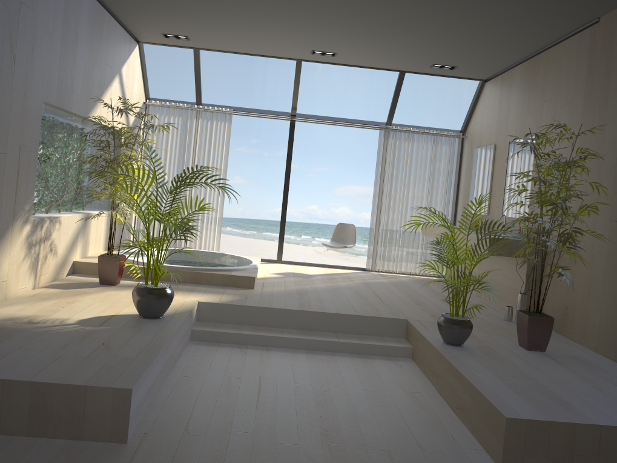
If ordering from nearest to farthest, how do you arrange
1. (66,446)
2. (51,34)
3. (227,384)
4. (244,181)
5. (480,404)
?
(66,446) → (480,404) → (227,384) → (51,34) → (244,181)

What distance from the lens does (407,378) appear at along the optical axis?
4007mm

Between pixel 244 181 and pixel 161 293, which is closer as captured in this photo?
pixel 161 293

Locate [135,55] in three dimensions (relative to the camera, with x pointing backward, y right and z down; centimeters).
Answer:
(-668, -219, -223)

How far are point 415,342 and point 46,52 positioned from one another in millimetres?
3810

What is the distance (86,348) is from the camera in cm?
313

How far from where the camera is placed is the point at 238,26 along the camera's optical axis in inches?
224

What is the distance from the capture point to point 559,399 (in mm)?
3072

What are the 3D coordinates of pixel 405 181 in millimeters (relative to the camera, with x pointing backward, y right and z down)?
(-7574, 1374, -710)

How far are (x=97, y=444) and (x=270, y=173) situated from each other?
15.5 meters

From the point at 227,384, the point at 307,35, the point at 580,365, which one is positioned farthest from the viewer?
the point at 307,35

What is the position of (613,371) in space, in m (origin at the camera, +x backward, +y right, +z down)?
(-3.75, 2.10, 0.96)

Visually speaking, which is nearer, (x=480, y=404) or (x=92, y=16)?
(x=480, y=404)

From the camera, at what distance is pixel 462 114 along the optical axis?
675 inches

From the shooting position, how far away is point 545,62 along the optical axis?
5.39 meters

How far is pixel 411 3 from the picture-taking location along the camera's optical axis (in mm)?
4573

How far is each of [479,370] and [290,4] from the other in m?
3.53

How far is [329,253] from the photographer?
18.0 metres

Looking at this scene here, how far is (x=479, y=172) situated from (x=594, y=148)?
2474mm

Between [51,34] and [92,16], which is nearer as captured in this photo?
[51,34]

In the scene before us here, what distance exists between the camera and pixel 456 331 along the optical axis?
393 cm

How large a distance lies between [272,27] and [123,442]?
440cm

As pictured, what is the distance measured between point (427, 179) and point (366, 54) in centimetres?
215
